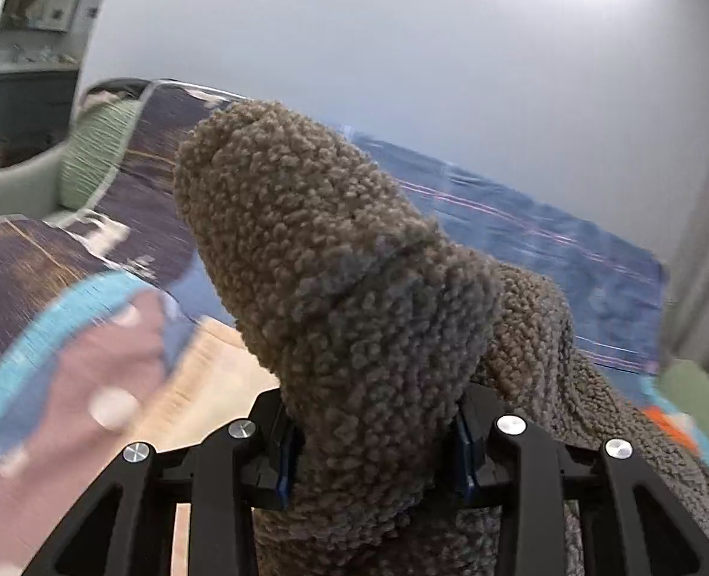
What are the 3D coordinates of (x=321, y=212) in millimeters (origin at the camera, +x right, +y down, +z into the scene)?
(-7, -17, 81)

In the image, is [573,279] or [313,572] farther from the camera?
[573,279]

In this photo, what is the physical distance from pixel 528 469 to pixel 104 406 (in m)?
0.530

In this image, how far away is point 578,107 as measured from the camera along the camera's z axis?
98.7cm

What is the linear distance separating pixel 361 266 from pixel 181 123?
1.097 meters

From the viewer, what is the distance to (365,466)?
0.268ft

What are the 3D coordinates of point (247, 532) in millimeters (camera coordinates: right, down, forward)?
(-20, 43, 53)

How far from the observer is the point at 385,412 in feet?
0.264

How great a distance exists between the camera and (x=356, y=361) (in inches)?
3.05

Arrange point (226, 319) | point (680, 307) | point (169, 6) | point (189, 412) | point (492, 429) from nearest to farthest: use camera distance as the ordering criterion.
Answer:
point (492, 429) < point (189, 412) < point (226, 319) < point (169, 6) < point (680, 307)

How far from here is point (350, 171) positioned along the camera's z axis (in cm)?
8.8

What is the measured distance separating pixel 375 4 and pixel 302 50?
278 mm

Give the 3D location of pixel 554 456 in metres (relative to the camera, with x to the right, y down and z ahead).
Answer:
(0.042, 0.037, 0.065)

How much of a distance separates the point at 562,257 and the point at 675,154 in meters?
0.796

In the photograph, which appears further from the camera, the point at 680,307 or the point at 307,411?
the point at 680,307

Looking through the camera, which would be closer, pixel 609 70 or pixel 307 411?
pixel 307 411

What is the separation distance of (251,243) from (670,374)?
5.082 ft

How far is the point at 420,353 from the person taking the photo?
0.080m

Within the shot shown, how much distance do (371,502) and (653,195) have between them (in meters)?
1.594

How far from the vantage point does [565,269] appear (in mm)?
1013

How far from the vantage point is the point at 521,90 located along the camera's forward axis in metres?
0.985

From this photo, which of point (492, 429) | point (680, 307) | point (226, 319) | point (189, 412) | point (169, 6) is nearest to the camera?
point (492, 429)

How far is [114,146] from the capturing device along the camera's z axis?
0.908 meters
